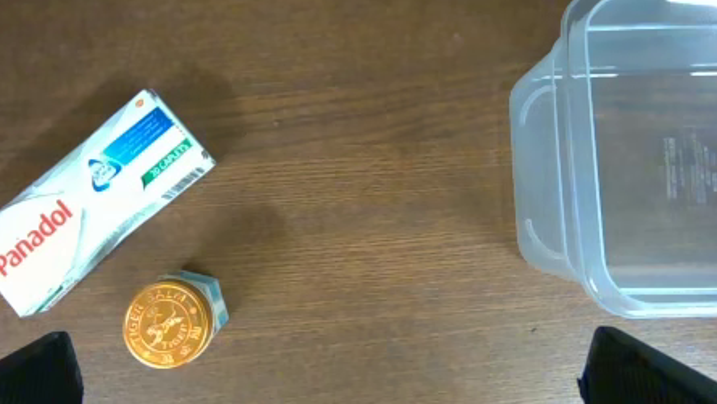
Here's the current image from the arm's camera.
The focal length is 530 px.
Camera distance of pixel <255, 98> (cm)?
Its depth is about 29.6 cm.
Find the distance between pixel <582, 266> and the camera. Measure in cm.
Roughly 20.7 cm.
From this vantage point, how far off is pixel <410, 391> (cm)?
About 29.3 cm from the camera.
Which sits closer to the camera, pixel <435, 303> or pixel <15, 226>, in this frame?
Pixel <15, 226>, it seems.
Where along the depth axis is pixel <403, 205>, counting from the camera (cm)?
29.9 cm, roughly.
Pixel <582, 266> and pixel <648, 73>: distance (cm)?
About 17.0 cm.
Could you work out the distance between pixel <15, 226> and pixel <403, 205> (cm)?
Around 20.0 cm, point to point.
